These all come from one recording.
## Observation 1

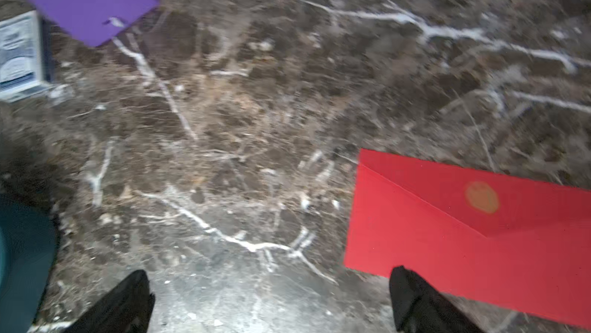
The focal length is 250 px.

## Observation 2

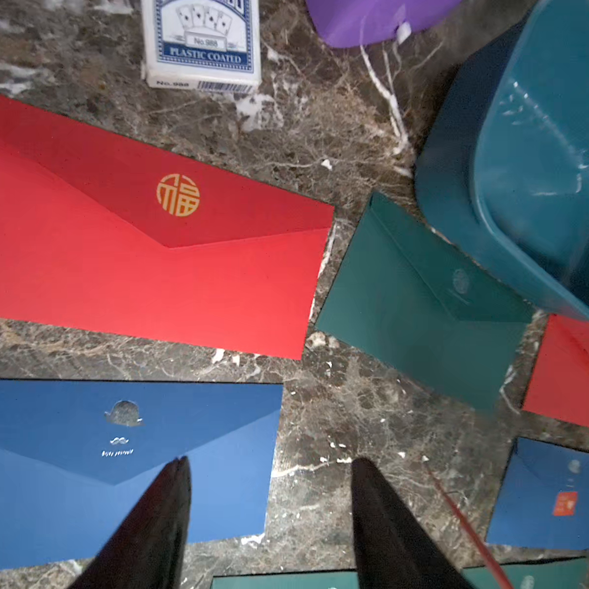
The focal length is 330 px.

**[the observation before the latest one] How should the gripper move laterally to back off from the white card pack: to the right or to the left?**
right

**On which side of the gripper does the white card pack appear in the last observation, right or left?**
left

